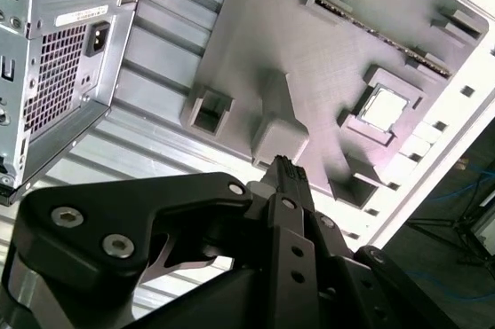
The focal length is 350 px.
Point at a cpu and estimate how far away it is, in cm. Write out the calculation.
Location: (382, 108)
Endpoints: (372, 125), (393, 92)
Span in pixels = sqrt((393 - 372)**2 + (125 - 92)**2) = 39 px
Actual span ~ 3.5 cm
Depth = focal length * actual span / span in pixels = 350 * 3.5 / 39 = 31.4 cm
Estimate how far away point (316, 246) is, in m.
0.118
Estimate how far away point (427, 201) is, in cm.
141.9
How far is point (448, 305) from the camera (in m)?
1.745
